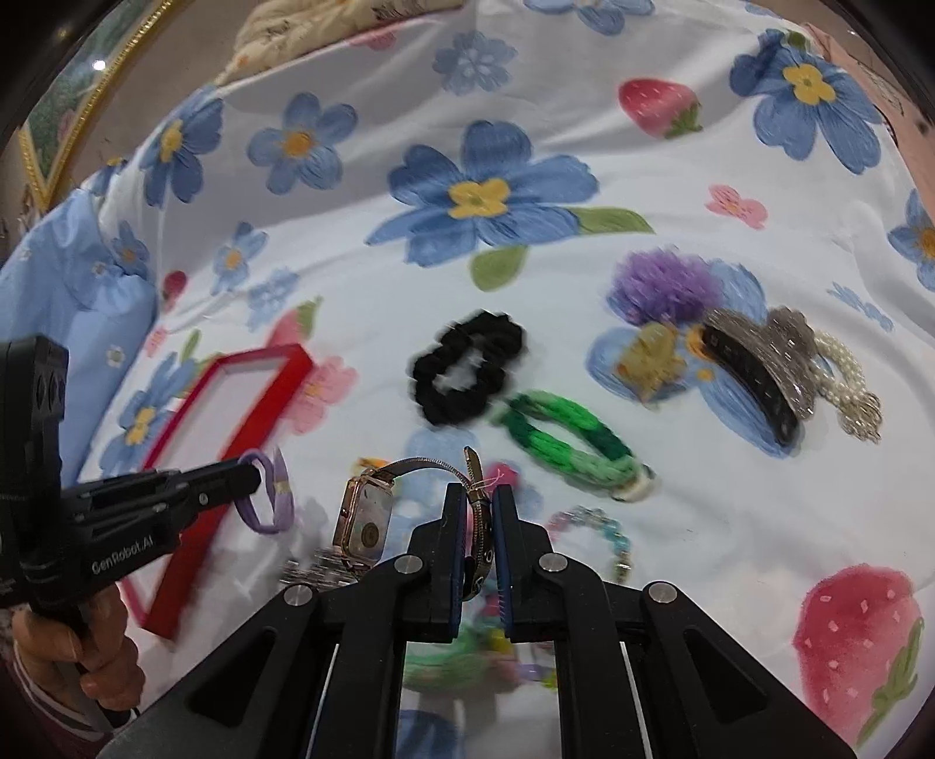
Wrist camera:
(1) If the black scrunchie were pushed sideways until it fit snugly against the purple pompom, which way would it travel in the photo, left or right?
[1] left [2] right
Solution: 2
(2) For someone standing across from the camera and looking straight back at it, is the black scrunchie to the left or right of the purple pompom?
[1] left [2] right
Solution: 2
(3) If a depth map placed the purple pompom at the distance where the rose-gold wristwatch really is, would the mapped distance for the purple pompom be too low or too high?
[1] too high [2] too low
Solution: 2
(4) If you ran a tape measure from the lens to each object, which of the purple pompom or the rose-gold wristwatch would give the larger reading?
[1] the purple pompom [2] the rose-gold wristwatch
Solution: 1
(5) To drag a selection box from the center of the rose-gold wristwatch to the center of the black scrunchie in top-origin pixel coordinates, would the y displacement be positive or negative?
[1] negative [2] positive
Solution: 1
